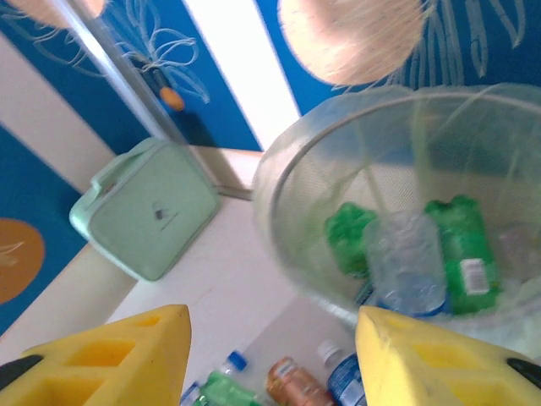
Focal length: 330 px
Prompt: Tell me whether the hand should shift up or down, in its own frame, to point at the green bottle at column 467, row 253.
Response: down

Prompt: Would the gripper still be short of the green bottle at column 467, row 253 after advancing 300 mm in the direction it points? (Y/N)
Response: N

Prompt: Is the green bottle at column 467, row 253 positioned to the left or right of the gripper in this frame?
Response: right

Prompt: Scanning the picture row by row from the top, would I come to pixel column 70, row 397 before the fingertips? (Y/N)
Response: N

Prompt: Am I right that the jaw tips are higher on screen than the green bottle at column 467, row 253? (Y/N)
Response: N

